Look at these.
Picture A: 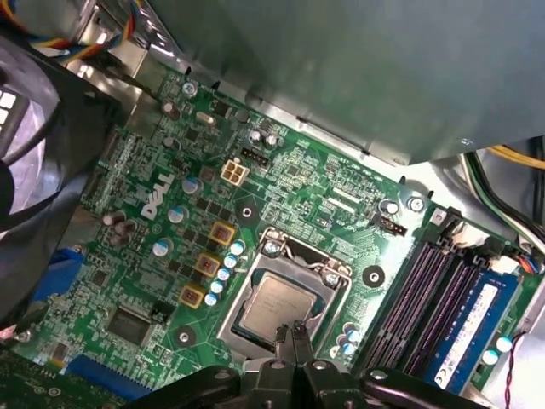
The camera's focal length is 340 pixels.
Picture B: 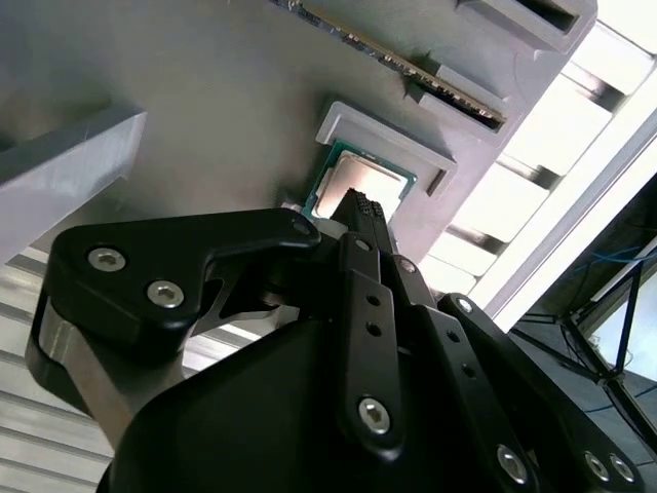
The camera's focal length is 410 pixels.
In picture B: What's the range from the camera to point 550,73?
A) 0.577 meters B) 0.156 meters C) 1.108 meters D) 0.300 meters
B) 0.156 meters
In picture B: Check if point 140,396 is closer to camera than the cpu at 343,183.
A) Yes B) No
A) Yes
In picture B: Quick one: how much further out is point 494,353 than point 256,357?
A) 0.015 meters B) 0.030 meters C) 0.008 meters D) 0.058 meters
B) 0.030 meters
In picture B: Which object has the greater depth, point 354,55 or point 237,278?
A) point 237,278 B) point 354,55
B) point 354,55
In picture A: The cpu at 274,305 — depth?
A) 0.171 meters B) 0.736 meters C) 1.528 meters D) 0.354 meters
A) 0.171 meters
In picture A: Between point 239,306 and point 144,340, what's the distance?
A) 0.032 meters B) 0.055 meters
B) 0.055 meters
